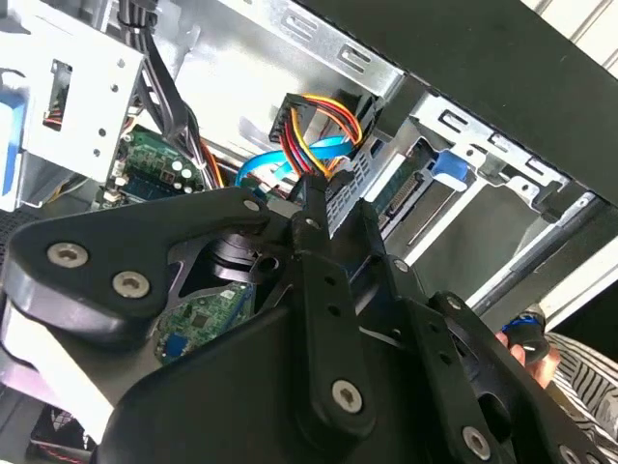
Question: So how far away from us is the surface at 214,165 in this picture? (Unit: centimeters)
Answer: 27

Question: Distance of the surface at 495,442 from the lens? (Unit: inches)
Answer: 3

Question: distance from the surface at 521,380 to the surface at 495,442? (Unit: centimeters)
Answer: 3

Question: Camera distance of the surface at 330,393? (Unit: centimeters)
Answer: 6

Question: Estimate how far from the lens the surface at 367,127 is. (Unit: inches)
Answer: 9

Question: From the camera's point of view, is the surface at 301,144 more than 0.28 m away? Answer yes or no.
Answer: no

